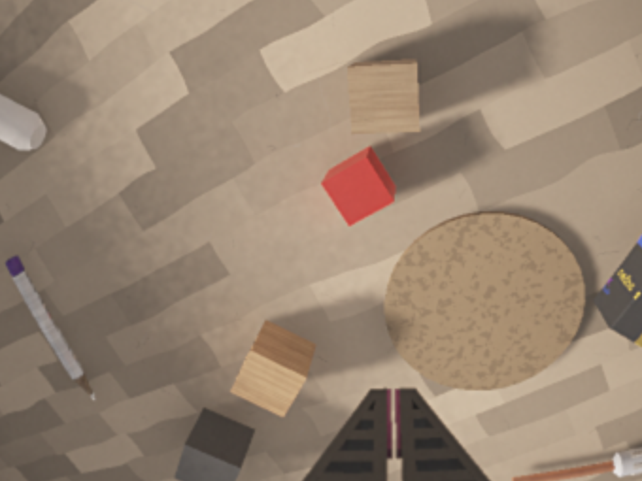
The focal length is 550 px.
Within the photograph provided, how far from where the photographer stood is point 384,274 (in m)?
0.255

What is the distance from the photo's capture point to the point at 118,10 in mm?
226

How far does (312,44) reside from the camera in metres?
0.220

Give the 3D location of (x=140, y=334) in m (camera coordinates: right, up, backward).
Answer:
(-0.101, -0.052, -0.293)

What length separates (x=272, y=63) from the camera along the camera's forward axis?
22.6 cm

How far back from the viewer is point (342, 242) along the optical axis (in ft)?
0.826

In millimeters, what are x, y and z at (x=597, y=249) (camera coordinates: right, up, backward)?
(128, -5, -233)

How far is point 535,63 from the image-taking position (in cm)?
20.7

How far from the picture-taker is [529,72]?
209 mm

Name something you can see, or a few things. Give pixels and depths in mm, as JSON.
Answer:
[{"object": "block", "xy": [384, 97], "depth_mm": 198}, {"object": "coaster", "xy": [484, 300], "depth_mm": 247}, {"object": "screwdriver", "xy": [618, 463], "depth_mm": 266}, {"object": "cube", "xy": [359, 185], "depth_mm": 218}]

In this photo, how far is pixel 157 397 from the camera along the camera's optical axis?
0.309m
